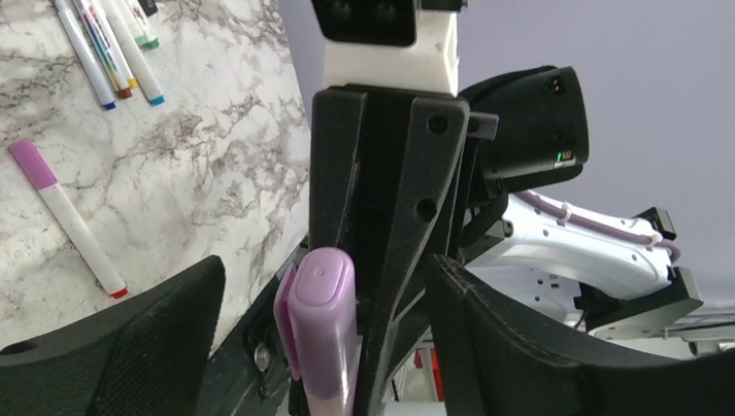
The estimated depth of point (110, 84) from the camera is thirty-three centimetres.
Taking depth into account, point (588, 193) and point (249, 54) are fifty-six centimetres apart.
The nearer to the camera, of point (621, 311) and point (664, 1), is point (621, 311).
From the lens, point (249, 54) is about fifty-six centimetres away.
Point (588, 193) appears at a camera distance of seventy-three centimetres.
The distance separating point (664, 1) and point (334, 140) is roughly sixty-four centimetres.
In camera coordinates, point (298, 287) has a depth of eleven centimetres.
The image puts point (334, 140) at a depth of eighteen centimetres.
